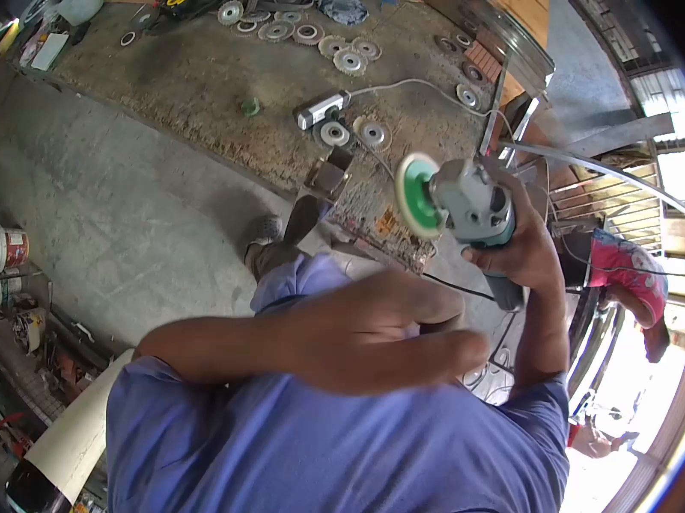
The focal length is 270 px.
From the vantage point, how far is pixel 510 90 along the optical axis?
3.737 ft

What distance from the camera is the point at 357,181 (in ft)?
1.79

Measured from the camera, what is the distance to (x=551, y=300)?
0.23 meters

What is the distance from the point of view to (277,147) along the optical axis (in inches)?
19.38

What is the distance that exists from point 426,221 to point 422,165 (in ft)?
0.22

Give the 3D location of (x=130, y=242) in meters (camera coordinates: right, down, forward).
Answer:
(-1.079, -0.079, 1.030)

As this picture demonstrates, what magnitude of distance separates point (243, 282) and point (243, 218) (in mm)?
313

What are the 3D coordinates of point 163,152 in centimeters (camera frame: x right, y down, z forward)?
(-89.0, -53.4, 102.9)

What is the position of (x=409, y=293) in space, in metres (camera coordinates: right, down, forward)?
(0.036, 0.019, 0.137)

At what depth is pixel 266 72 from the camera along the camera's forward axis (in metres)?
0.47

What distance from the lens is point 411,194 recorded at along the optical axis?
0.28 m

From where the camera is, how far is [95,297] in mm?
945

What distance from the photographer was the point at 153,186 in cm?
103.3

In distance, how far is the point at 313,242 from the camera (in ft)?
4.25

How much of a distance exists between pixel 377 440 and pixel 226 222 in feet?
3.95
